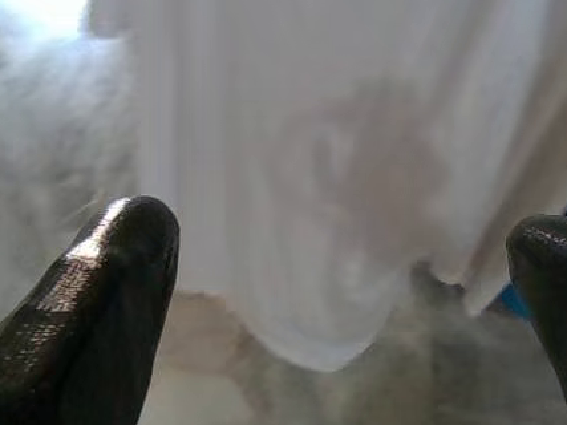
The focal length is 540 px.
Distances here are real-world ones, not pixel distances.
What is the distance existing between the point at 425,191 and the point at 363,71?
5.24 inches

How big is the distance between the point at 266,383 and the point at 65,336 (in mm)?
816

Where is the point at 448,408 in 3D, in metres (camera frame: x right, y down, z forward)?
(0.263, 0.313, 0.845)

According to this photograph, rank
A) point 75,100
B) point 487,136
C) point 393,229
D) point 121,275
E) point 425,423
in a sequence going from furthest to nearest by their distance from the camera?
point 75,100
point 425,423
point 393,229
point 487,136
point 121,275

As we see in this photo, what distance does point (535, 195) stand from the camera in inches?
24.85

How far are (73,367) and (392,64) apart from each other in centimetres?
43.9

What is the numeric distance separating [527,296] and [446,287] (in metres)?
0.92

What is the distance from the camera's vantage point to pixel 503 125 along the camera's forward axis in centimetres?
44.0

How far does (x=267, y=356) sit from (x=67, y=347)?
2.724ft

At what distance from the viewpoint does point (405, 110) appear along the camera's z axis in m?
0.48

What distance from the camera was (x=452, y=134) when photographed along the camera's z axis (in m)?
0.47

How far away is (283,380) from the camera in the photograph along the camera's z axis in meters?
0.84

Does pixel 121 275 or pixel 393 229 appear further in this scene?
pixel 393 229

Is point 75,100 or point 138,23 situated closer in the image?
point 138,23

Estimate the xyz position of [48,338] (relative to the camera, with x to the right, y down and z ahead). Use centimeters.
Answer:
(-2.7, 1.4, 6.3)

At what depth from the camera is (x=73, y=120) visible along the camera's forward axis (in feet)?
3.73

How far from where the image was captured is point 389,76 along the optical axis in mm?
467

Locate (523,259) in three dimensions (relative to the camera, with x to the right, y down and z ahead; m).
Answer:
(0.045, 0.009, 0.098)

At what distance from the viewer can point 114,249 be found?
79mm

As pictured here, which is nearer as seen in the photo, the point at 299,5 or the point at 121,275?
the point at 121,275

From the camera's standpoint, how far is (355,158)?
540mm

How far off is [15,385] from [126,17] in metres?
0.58

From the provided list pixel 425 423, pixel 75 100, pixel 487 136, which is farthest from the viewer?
pixel 75 100
